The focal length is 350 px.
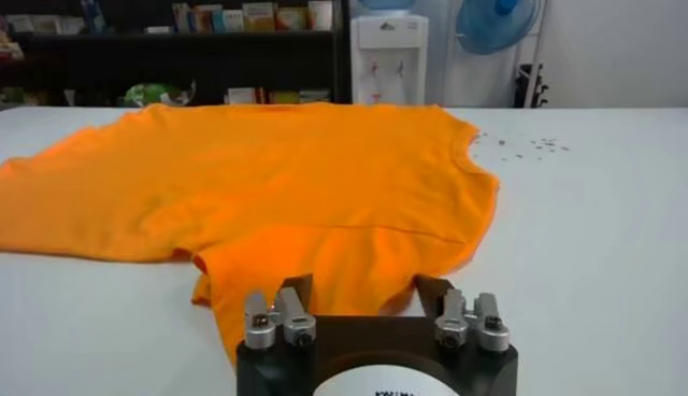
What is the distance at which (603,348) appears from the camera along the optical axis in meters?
0.182

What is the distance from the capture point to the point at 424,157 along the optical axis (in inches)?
15.64

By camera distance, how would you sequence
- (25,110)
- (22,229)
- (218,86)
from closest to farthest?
(22,229)
(25,110)
(218,86)

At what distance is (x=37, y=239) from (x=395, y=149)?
0.351 metres

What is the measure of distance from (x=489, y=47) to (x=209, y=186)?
4.321ft

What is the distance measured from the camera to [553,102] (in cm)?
175.2

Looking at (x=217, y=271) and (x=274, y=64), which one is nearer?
(x=217, y=271)

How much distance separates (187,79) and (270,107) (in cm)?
157.4

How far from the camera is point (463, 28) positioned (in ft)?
4.398

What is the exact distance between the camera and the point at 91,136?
19.50 inches

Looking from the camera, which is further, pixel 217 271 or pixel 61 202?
pixel 61 202

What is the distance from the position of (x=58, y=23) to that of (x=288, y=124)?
6.466 ft

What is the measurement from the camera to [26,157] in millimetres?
430

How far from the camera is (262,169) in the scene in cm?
38.5

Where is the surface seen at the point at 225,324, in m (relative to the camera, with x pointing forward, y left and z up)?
(0.200, 0.070, -0.071)

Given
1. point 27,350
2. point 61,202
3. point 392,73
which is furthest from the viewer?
point 392,73

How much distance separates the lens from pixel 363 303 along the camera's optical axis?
0.699 ft

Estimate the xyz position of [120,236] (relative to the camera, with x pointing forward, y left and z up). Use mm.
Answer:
(284, 185, -30)

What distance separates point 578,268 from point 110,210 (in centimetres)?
38.6

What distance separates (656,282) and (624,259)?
0.023 meters

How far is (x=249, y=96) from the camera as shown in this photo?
180.8cm

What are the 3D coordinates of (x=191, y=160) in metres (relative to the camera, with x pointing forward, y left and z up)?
(0.412, 0.184, 0.045)
